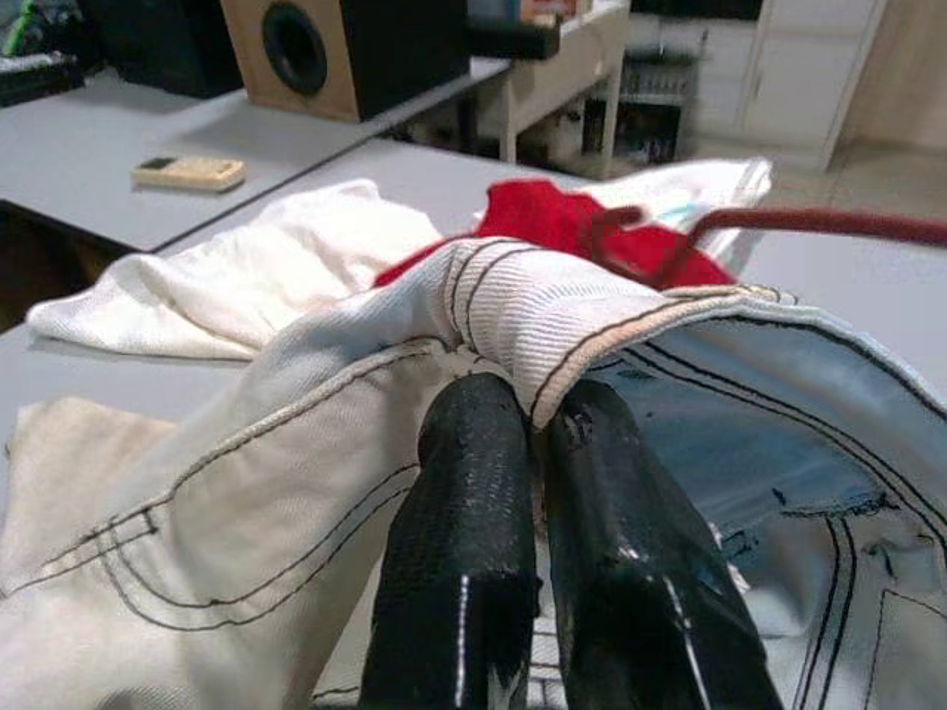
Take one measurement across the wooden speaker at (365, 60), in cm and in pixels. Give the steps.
Physical span ≈ 32.3 cm
Edge pixels: (238, 60), (468, 60)
Span in pixels = 468 - 238 = 230 px
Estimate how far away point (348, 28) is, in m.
0.704
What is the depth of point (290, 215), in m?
0.524
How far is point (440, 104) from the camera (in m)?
0.846
